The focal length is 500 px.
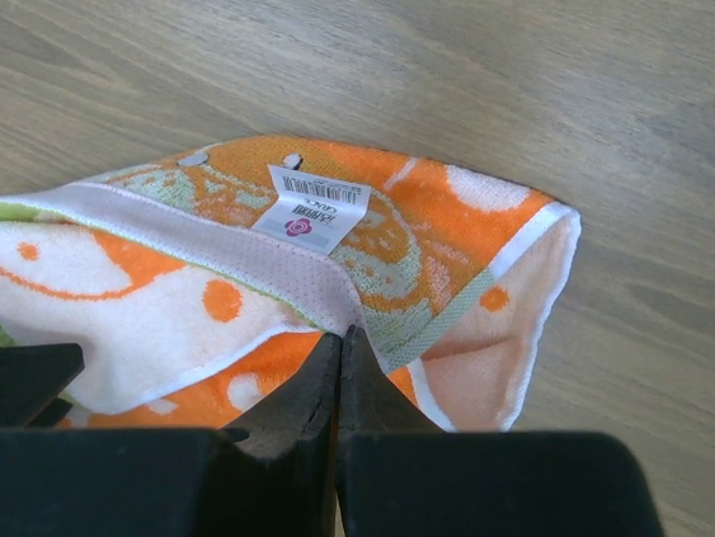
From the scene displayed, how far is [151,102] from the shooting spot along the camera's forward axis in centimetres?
22.1

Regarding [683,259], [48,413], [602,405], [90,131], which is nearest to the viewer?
[683,259]

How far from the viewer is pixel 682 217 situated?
0.183m

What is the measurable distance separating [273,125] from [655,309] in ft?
0.561

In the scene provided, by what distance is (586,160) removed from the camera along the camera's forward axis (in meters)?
0.186

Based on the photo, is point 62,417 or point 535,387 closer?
point 535,387

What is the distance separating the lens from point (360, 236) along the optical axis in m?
0.193

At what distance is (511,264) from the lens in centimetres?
19.2

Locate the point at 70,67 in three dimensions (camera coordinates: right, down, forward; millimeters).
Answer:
(-129, -90, 226)

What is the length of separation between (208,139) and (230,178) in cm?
2.4

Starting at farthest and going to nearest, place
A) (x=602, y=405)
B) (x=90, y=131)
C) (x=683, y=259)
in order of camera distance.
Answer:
1. (x=90, y=131)
2. (x=602, y=405)
3. (x=683, y=259)

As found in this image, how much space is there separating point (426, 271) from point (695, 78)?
0.114 m

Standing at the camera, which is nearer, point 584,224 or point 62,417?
point 584,224

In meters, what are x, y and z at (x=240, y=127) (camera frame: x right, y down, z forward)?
(-0.050, -0.060, 0.215)

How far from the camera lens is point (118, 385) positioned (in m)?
0.249

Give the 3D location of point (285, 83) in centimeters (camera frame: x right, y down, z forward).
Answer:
(-2.9, -7.5, 20.5)

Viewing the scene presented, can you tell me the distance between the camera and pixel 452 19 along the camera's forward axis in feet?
0.600

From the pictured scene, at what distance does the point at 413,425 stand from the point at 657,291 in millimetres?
158

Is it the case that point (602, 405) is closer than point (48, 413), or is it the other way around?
point (602, 405)

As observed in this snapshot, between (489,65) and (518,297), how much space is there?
8.9 cm

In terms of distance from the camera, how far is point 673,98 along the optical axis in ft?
0.568

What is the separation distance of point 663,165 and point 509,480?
18.7cm

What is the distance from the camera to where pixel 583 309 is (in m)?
0.201
